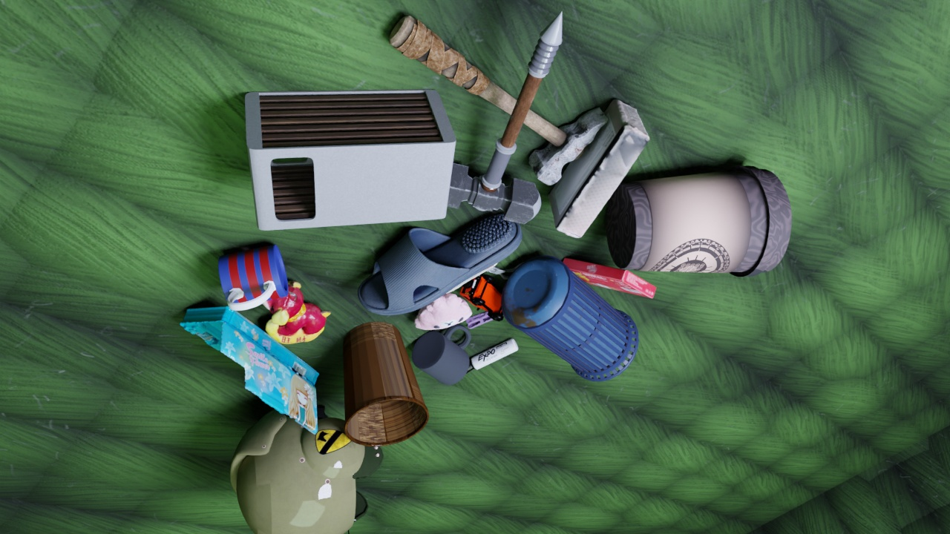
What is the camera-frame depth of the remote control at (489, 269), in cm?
105.4
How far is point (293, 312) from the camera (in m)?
1.01
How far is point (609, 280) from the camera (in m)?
1.10
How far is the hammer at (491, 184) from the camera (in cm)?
82.6
